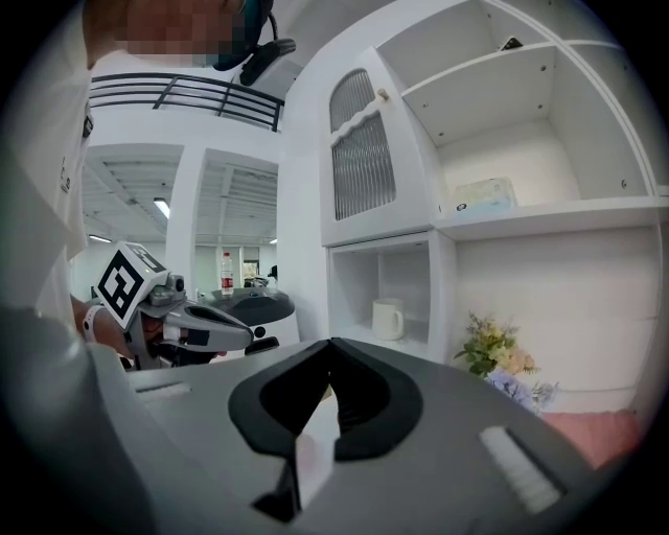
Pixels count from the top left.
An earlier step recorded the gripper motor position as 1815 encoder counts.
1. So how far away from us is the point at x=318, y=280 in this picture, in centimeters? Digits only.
91.1
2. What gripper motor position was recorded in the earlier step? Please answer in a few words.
1815 encoder counts
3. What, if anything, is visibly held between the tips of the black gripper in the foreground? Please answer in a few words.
Nothing visible
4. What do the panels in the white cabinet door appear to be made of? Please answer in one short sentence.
The panels appear to be made of ribbed glass.
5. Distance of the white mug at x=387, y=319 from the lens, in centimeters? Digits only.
35.8
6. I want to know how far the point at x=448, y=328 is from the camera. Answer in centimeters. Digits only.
31.0
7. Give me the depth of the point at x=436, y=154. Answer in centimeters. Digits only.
35.2
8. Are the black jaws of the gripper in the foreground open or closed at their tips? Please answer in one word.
Closed
